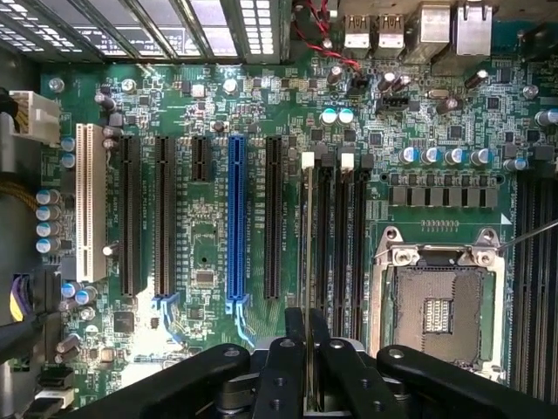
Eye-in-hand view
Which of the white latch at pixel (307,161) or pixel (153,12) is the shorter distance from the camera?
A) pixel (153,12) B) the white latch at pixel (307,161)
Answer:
A
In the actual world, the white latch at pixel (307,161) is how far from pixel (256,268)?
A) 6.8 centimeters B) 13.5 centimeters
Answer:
A
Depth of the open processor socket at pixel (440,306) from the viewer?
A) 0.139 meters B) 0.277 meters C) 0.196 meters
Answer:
C
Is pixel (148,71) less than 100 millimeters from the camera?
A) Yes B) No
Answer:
B
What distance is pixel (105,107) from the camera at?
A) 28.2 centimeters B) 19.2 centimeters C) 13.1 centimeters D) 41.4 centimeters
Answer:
B
